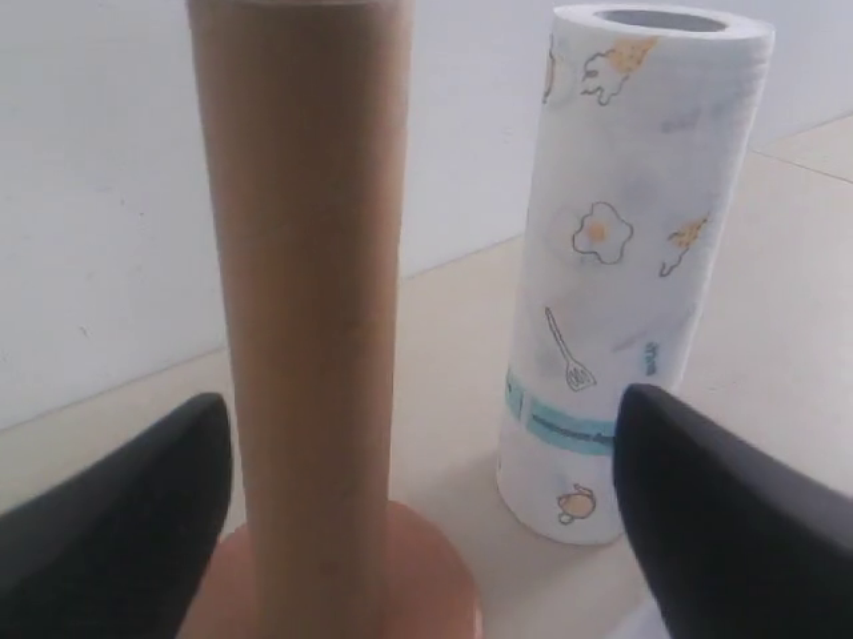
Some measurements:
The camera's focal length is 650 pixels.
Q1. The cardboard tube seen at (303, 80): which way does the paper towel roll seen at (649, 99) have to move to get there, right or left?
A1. Left

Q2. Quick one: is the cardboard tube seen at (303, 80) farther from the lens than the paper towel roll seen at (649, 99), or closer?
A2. Closer

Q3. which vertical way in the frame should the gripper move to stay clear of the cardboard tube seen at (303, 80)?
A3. Down

